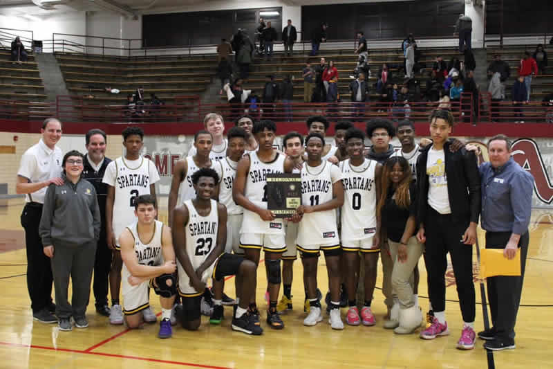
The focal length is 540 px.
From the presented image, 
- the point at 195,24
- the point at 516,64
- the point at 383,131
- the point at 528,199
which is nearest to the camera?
the point at 528,199

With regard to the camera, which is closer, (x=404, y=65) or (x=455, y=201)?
(x=455, y=201)

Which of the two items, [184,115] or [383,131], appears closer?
[383,131]

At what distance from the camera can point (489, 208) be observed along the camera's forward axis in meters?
4.60

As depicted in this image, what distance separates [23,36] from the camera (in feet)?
87.8

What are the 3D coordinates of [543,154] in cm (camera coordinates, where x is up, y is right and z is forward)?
(89, 785, 1573)

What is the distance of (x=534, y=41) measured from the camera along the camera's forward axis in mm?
21719

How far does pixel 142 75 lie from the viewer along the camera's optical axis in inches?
934

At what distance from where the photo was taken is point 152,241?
5078 mm

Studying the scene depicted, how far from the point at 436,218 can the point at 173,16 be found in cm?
2395

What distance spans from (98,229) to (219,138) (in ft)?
5.40

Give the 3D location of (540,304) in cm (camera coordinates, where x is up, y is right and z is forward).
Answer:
(-138, 306, 620)

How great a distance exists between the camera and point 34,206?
5348 mm

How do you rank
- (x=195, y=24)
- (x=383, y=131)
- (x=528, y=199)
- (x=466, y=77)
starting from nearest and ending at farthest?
(x=528, y=199), (x=383, y=131), (x=466, y=77), (x=195, y=24)

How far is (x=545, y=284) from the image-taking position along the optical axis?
7.16 m

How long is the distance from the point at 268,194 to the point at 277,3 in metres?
21.5

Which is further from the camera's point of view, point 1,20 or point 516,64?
point 1,20

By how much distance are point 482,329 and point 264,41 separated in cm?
1907

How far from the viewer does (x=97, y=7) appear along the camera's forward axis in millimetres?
25281

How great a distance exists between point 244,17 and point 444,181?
22404mm

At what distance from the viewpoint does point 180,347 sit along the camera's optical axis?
469cm

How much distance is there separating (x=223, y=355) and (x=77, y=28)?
25977 millimetres

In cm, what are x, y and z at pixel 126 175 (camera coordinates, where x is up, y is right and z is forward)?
(9, -152, 542)
